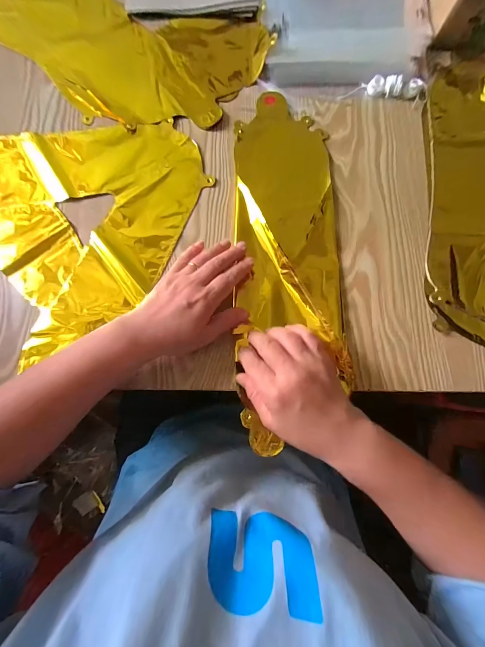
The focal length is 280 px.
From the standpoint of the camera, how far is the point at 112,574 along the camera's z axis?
7.01 inches

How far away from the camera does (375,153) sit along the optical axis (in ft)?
1.253

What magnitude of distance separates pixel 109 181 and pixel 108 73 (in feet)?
0.587

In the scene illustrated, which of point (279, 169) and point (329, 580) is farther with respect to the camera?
point (279, 169)

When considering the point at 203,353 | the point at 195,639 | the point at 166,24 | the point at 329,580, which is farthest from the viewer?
the point at 166,24

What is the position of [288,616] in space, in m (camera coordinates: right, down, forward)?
(0.027, 0.171, 0.163)

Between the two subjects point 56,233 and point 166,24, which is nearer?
point 56,233

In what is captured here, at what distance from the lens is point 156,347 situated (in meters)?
0.275

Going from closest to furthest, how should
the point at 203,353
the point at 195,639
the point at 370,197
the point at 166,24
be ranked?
1. the point at 195,639
2. the point at 203,353
3. the point at 370,197
4. the point at 166,24

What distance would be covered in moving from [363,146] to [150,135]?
293 mm

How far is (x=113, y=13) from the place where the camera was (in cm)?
42.9

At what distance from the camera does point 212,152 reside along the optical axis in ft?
1.246

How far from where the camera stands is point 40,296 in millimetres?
335

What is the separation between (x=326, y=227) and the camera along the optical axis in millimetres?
352

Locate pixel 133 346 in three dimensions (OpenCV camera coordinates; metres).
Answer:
(-0.104, 0.021, 0.264)

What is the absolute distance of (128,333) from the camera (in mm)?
261

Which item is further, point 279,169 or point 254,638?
point 279,169

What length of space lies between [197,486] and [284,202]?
333mm

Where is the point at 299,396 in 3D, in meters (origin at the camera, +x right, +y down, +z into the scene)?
(0.049, 0.062, 0.236)

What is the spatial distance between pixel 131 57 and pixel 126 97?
6.9 centimetres

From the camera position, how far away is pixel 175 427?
1.475ft

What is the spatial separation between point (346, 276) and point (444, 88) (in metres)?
0.324

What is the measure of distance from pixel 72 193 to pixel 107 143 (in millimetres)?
85
